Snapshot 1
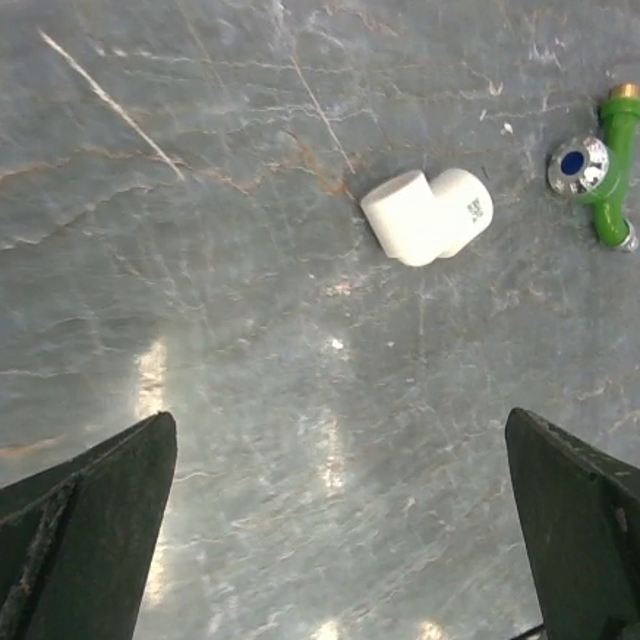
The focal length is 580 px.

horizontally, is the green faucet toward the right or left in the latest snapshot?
right
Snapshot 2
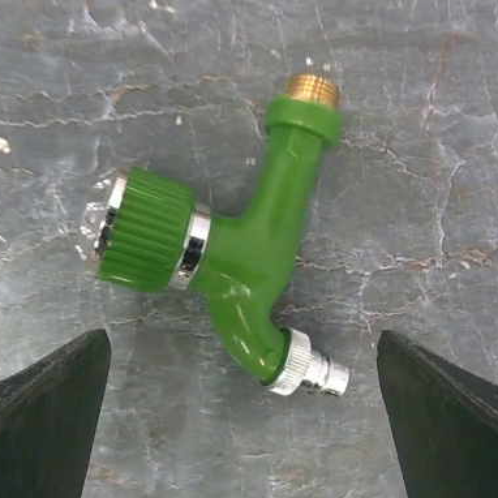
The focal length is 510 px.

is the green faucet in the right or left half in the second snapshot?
left
